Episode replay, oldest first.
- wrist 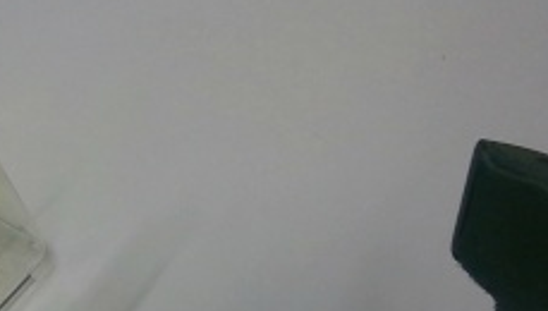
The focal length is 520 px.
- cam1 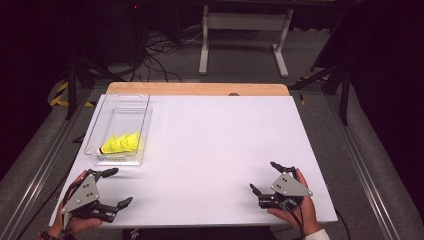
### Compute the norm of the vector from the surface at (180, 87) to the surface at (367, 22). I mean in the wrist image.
I'd say 0.106 m.

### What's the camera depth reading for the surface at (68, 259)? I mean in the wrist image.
Close to 0.188 m.

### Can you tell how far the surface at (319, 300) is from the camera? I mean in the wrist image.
About 0.172 m from the camera.

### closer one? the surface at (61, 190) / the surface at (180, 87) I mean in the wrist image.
The surface at (61, 190) is closer to the camera.

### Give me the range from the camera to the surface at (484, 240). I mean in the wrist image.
Somewhere near 0.090 m.

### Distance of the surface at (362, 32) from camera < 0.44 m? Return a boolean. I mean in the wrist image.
True

